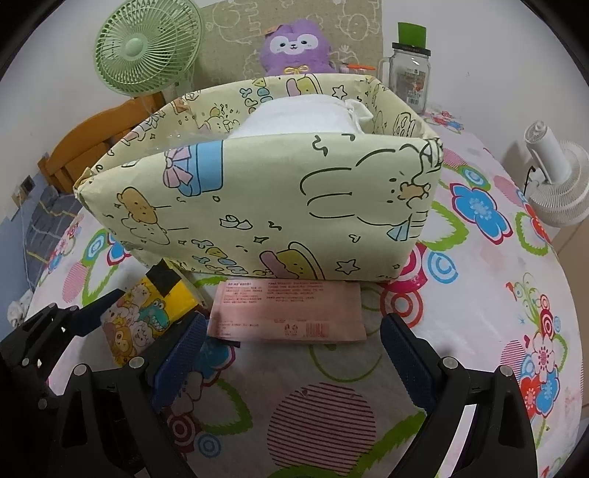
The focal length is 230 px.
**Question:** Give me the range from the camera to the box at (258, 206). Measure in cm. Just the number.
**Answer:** 9.0

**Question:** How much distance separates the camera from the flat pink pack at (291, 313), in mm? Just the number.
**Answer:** 127

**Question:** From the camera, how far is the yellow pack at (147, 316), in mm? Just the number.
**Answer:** 115

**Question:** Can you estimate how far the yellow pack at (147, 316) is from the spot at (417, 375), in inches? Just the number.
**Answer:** 5.7

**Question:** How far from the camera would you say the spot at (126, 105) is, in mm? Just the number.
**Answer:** 409

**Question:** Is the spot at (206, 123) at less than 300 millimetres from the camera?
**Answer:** Yes.

